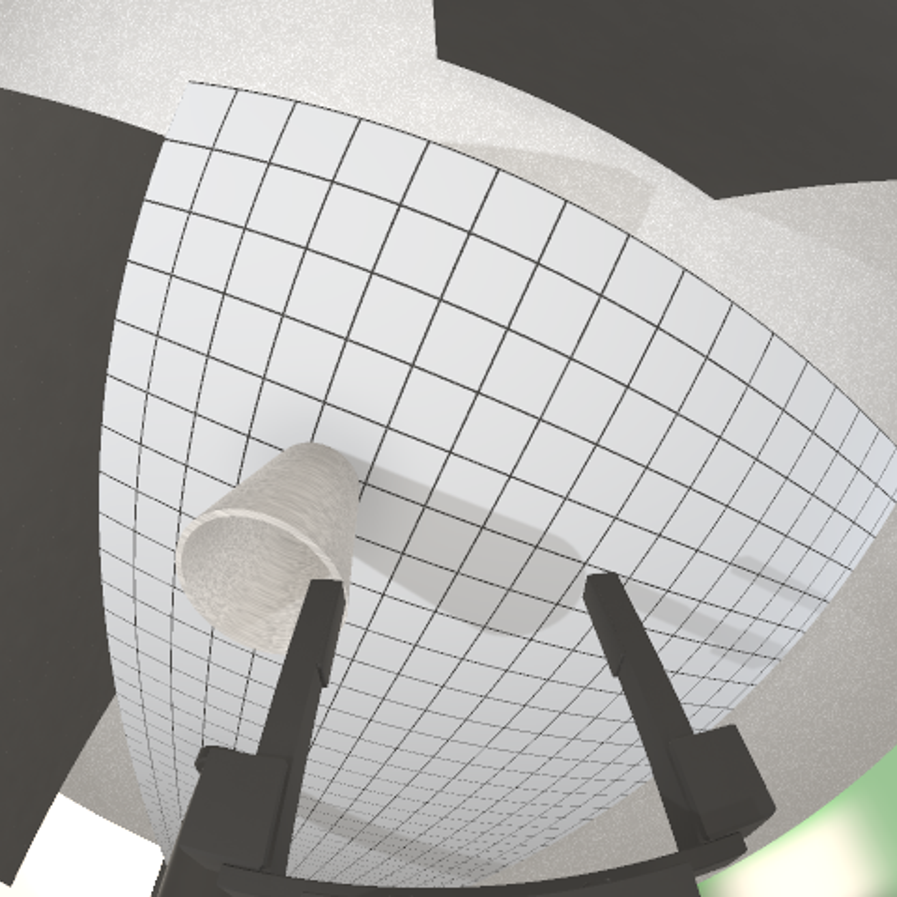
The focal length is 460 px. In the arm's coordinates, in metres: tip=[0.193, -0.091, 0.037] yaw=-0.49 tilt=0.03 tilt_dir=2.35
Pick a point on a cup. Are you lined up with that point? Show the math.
Cup: pixel (264, 559)
Spot straight below the gripper: (460, 470)
Gap right in the picture ≈ -0.101 m
Gap up in the picture ≈ -0.030 m
Picture right, in the arm's axes = (cos(yaw), sin(yaw)) = (cos(-0.49), sin(-0.49)) = (0.882, -0.471)
Picture up, in the arm's axes = (-sin(yaw), cos(yaw)) = (0.471, 0.882)
Move = gap right · picture right + gap up · picture up = -0.101 · (0.882, -0.471) + (-0.030) · (0.471, 0.882) = (-0.103, 0.021) m
Goal = tip + move = (0.193, -0.091) + (-0.103, 0.021) = (0.090, -0.070) m
Length of the move = √((-0.103)² + 0.021²) = 0.105 m
Lined up (within 0.02 m)? 0.105 ≥ 0.02, so no
